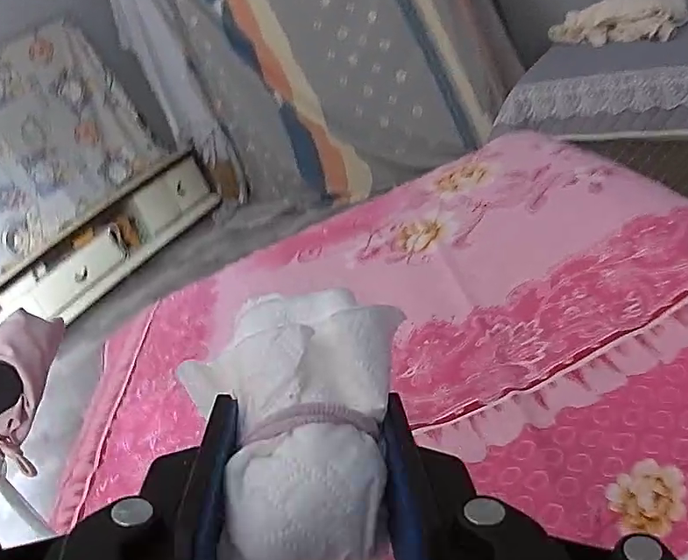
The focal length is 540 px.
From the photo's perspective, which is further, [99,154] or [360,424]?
[99,154]

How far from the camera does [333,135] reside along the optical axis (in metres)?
2.51

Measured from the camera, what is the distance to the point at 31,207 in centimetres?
255.7

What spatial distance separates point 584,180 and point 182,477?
23.75 inches

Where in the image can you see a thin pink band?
(309, 415)

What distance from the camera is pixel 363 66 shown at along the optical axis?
2187 millimetres

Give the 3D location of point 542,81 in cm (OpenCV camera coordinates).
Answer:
(59.0, -57.6, 143.0)

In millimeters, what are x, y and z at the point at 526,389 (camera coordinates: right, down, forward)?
(135, 80, 378)

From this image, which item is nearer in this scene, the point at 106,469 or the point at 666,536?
the point at 666,536

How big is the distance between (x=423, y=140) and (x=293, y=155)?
2.579 feet

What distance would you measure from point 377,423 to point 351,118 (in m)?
2.41

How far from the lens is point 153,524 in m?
0.07

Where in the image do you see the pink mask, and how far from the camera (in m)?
[20,349], 0.183 m

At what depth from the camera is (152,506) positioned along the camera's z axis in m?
0.08

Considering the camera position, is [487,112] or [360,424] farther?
[487,112]

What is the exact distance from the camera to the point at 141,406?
0.57 meters

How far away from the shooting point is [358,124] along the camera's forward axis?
2384 mm

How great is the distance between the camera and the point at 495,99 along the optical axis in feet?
6.39

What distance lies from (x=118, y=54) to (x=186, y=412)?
10.141ft

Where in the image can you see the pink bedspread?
[618,316]
